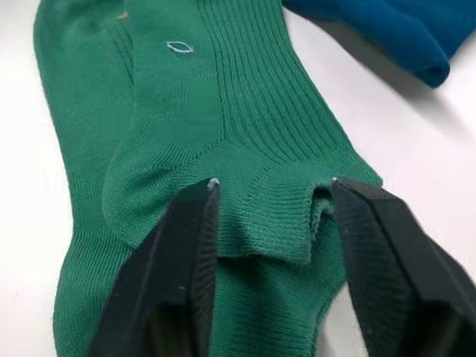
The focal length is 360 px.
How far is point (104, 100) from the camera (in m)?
0.16
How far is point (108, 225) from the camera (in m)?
0.12
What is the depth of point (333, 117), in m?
0.15
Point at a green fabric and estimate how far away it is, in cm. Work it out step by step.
Location: (152, 119)
Edge pixels: (65, 164), (350, 145)
Apparent size = √((350 − 65)² + (164 − 145)²) = 286 px
Actual size ≈ 11.1 cm
Depth = focal length × actual size ÷ apparent size = 360 × 11.1 ÷ 286 = 14.0 cm
